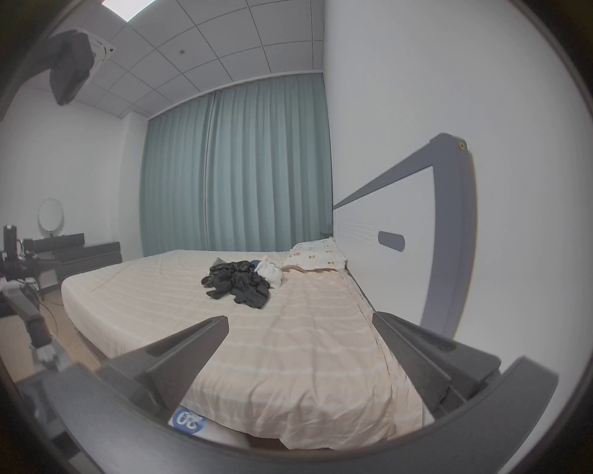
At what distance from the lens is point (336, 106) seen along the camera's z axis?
1.053 metres

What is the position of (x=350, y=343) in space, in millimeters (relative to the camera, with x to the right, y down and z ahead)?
(145, 282, 368)

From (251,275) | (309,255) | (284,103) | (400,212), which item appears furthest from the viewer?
(284,103)

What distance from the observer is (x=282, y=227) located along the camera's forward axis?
1991mm

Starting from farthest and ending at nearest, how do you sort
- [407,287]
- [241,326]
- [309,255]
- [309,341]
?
[309,255]
[241,326]
[309,341]
[407,287]

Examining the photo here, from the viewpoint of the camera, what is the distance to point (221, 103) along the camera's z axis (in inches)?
73.59

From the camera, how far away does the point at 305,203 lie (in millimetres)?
1961

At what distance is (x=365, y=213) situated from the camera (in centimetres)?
59.5

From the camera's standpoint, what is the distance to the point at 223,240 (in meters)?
2.094

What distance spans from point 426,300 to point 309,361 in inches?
11.19

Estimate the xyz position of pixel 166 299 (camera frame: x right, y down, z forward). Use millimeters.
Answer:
(-591, 284, 579)

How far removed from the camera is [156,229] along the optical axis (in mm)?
2212

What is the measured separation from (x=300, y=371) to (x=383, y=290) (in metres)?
0.313

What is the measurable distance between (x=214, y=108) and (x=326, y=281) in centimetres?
284.4

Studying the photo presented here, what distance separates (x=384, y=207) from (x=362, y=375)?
425 mm

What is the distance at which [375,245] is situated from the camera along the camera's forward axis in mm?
494

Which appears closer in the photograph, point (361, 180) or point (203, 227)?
point (361, 180)

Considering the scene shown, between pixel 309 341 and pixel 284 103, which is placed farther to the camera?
pixel 284 103

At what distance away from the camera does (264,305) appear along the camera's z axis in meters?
0.597

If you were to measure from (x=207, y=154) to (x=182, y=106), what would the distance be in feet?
4.331

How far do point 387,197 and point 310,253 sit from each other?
2.359 ft

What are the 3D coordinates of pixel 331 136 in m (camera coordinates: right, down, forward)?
(0.399, -1.115, 1.573)

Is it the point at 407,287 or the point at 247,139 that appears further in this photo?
the point at 247,139
